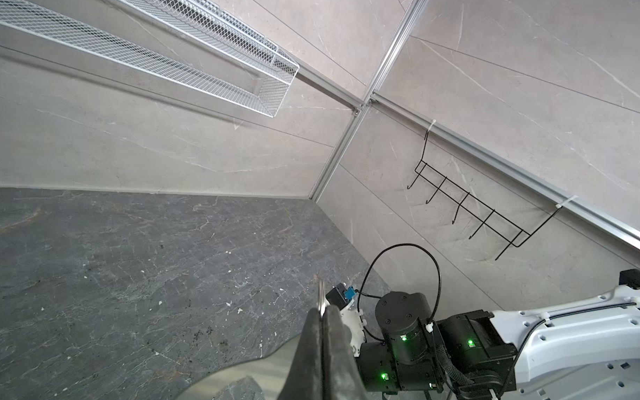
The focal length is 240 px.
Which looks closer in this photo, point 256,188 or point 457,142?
point 457,142

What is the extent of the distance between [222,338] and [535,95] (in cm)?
89.3

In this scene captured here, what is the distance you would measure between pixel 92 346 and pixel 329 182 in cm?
83.5

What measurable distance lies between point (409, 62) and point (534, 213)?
1.937ft

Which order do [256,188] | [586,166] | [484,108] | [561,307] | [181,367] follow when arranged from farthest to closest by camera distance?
[256,188], [484,108], [586,166], [181,367], [561,307]

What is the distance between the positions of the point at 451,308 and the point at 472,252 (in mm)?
175

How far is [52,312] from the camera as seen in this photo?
33.2 centimetres

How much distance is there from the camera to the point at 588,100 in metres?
0.53

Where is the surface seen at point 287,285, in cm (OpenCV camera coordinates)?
(-7.7, 19.1, 57.6)

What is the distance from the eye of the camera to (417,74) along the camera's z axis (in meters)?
0.80

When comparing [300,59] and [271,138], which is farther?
[271,138]

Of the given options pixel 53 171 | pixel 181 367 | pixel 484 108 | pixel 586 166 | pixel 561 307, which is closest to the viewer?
pixel 561 307

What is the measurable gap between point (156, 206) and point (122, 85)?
25.0 cm

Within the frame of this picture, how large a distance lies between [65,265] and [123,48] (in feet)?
1.13

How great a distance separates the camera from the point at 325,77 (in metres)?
0.72

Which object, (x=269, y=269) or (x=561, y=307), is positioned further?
(x=269, y=269)

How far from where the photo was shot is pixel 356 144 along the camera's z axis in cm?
95.4

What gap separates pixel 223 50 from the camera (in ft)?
1.58

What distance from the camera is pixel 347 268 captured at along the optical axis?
0.75 m

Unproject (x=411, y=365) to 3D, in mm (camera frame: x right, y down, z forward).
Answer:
(118, 197, 306)

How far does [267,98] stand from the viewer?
0.59 metres

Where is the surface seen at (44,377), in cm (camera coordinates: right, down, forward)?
(-31.8, 19.2, 28.6)

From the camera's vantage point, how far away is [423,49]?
785mm
